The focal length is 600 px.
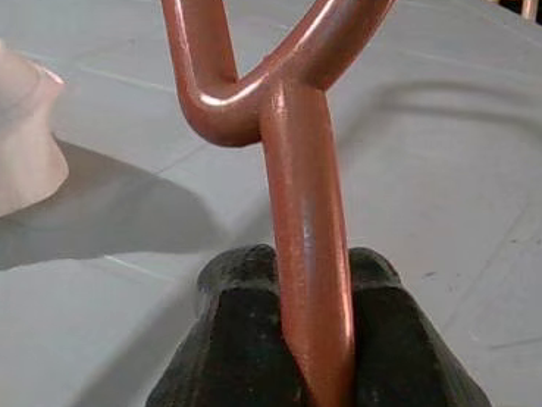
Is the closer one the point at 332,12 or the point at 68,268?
the point at 332,12

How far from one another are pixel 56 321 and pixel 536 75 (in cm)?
29.2

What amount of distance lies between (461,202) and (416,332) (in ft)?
0.48

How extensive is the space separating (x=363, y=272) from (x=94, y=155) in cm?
15.3

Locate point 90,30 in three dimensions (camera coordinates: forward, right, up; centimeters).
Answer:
(33.5, -9.9, 9.4)

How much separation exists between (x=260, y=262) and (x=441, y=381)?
30 mm

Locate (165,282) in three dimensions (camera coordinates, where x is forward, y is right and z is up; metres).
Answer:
(0.155, -0.028, -0.021)

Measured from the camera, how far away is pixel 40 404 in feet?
0.38

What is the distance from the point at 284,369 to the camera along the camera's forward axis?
0.204ft

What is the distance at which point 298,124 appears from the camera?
0.240 feet

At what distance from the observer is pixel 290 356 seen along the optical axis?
6.4cm

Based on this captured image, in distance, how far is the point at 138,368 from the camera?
0.13 metres

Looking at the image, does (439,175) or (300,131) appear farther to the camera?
(439,175)

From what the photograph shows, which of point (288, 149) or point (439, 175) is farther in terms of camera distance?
point (439, 175)

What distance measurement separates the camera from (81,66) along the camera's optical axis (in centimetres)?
28.3

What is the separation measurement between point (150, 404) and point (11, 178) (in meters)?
0.11

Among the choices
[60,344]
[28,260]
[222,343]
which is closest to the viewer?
[222,343]

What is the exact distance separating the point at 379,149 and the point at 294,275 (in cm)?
17.5

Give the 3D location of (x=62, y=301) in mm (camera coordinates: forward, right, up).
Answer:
(146, -52, -24)

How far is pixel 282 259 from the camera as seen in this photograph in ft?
0.23

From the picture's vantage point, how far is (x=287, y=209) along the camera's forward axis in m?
0.07

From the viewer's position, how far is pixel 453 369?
0.207 ft

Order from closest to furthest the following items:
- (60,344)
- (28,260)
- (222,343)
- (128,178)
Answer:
(222,343)
(60,344)
(28,260)
(128,178)
